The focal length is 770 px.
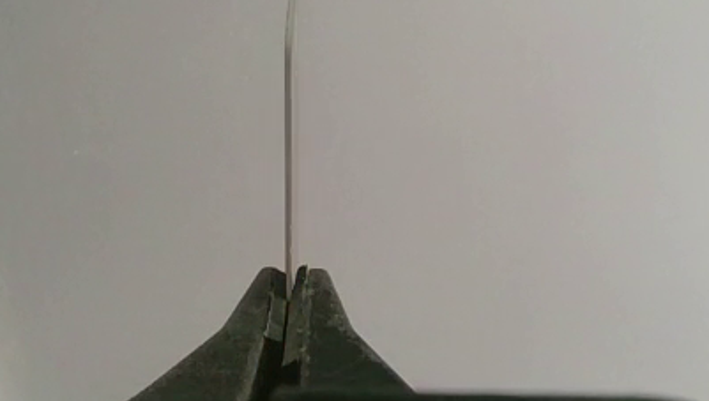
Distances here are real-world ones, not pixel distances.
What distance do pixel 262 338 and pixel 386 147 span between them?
587mm

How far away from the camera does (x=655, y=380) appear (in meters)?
0.745

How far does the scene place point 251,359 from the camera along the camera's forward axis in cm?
9.4

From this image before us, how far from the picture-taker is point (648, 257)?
28.33 inches

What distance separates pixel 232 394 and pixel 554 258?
663mm

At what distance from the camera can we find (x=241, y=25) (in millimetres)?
656

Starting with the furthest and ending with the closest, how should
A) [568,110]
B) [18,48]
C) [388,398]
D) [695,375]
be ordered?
1. [695,375]
2. [568,110]
3. [18,48]
4. [388,398]

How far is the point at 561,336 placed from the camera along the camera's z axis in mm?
729

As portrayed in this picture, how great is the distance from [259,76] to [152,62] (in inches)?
3.63

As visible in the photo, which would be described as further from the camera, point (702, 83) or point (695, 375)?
point (695, 375)

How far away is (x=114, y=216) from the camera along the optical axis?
0.678 m

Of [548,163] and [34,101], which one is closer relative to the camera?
[34,101]

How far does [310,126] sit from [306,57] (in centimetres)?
6.0

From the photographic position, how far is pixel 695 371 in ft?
2.447

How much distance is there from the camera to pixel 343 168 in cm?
68.5

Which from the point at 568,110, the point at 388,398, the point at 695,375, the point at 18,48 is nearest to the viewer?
the point at 388,398

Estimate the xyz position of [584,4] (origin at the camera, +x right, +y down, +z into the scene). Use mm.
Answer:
(200, -171, 670)

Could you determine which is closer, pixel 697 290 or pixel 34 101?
pixel 34 101

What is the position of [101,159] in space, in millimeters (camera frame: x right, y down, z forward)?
(-223, -36, 668)

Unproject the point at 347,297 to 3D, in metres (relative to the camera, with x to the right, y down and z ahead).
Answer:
(-0.007, 0.089, 0.709)

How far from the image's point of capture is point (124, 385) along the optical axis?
710mm

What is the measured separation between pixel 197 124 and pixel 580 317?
0.396 meters

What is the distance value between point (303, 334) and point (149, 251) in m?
0.611
